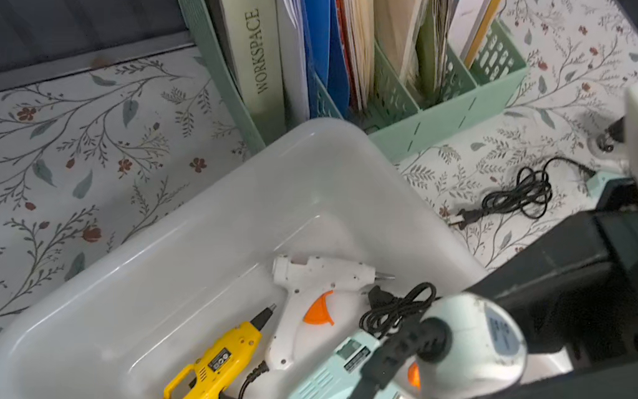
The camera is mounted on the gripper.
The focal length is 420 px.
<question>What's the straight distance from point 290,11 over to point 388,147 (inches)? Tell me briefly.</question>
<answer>Point 290,11 and point 388,147 are 7.9 inches apart.</answer>
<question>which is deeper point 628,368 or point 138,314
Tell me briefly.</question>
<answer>Between point 628,368 and point 138,314, the object deeper in the scene is point 138,314.</answer>
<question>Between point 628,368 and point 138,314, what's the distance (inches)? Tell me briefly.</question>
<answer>The estimated distance from point 138,314 to point 628,368 is 14.7 inches.</answer>
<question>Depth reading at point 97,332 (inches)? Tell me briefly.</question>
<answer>From the viewpoint of this photo, point 97,332 is 14.5 inches away.</answer>
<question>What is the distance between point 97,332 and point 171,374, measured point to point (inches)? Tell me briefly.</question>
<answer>Measured in 3D, the distance from point 97,332 to point 171,374 is 3.2 inches.</answer>
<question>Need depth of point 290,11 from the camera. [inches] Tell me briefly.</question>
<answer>Point 290,11 sits 11.8 inches from the camera.</answer>
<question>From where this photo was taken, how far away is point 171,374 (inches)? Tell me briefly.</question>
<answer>The distance from the camera to point 171,374 is 16.4 inches.</answer>
